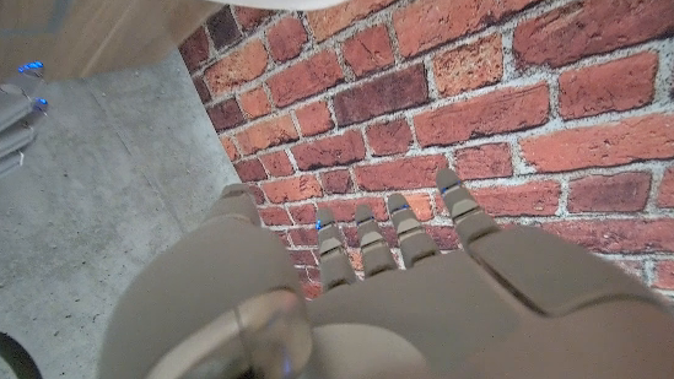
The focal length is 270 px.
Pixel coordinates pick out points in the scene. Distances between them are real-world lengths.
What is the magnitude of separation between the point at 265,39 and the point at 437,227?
48.3 centimetres

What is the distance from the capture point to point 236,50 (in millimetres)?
580

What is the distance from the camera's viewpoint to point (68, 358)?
1.729ft

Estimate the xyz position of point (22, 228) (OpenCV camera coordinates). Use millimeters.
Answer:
(-563, 66, 497)

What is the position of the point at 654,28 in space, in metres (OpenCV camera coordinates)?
(0.345, -0.159, 0.302)

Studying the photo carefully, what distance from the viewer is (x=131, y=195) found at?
0.635 metres

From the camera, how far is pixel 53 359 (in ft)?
1.676

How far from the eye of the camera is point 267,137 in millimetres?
673

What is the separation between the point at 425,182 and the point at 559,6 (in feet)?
0.939

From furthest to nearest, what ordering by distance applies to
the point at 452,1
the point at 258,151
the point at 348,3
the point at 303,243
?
the point at 303,243 > the point at 258,151 > the point at 348,3 > the point at 452,1

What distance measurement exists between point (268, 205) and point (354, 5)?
54.2 centimetres

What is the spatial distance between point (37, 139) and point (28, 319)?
30.3 centimetres

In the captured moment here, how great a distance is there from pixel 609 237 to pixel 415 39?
421 mm

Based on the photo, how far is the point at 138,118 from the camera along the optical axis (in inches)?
25.94

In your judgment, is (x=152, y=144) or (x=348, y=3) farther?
(x=152, y=144)

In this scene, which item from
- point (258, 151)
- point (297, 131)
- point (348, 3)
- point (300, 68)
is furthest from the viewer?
point (258, 151)

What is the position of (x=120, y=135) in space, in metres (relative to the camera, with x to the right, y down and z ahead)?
(-0.483, -0.109, 0.628)

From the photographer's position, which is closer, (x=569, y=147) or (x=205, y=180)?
(x=569, y=147)

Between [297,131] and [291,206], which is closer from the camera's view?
[297,131]

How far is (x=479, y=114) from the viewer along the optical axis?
1.393 ft

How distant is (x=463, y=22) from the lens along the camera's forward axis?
37.9 centimetres

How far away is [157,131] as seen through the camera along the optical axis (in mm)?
691

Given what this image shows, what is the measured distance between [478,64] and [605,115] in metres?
0.171
